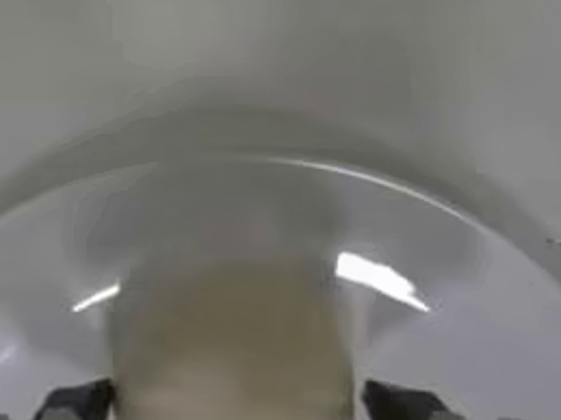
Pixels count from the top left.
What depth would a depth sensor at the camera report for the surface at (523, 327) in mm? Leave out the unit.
256
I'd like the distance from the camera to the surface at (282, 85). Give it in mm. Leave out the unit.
262
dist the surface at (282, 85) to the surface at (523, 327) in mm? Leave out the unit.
121
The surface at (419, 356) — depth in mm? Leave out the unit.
255
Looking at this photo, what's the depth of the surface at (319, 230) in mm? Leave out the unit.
241
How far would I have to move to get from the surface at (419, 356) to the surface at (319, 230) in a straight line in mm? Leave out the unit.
59
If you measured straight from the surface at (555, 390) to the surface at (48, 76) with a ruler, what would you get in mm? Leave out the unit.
211
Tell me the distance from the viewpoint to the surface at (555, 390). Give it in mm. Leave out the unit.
261
